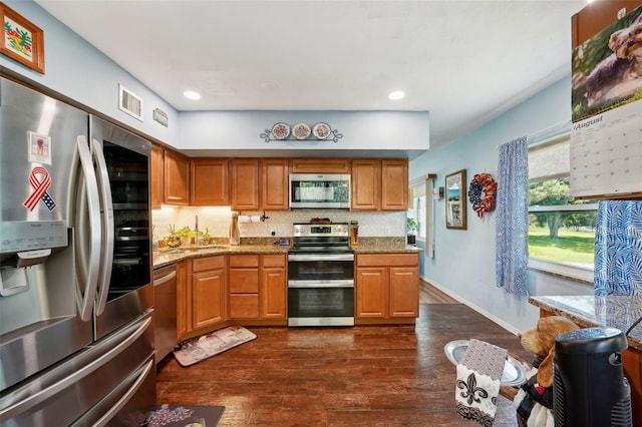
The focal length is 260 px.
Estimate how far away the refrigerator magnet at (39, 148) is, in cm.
106.9
